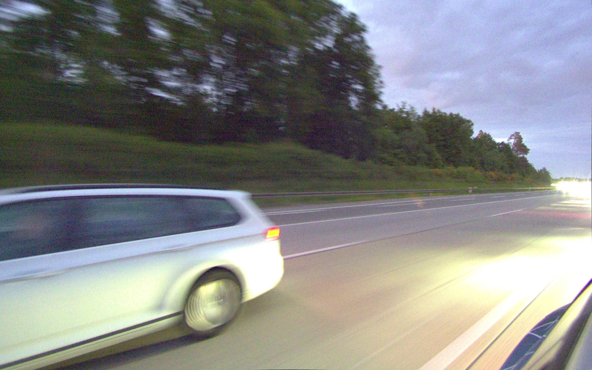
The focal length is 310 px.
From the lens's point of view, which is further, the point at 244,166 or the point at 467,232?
the point at 244,166

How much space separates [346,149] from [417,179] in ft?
41.2

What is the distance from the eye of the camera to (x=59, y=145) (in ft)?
55.6

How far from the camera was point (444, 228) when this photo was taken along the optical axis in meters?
10.4

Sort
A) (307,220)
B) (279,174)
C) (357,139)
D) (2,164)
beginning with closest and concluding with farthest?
(307,220) → (2,164) → (279,174) → (357,139)

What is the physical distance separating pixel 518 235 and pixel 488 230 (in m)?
0.94

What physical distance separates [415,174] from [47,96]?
45889mm

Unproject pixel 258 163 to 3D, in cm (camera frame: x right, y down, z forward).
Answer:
(-289, -152, 2642)

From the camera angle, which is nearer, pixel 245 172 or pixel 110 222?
pixel 110 222

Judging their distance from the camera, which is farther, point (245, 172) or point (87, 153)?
point (245, 172)

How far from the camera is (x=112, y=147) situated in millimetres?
18732

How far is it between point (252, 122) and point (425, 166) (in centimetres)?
3464

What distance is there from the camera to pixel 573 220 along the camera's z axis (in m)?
12.4

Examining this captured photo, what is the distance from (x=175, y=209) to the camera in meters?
2.95

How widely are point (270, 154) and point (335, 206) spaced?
29.0 ft

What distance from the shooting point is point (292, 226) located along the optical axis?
10596 millimetres

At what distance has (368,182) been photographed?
37.5 m

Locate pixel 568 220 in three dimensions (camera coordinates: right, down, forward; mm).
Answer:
(11343, 1533, 12577)

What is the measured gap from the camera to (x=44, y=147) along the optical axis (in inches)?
649

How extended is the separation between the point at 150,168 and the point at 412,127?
68.2 meters

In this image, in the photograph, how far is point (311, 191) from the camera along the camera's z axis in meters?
27.7

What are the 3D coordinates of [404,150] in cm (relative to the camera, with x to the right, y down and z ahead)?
(2289, -619, 6236)

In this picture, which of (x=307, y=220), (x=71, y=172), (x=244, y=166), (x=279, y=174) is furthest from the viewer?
(x=279, y=174)
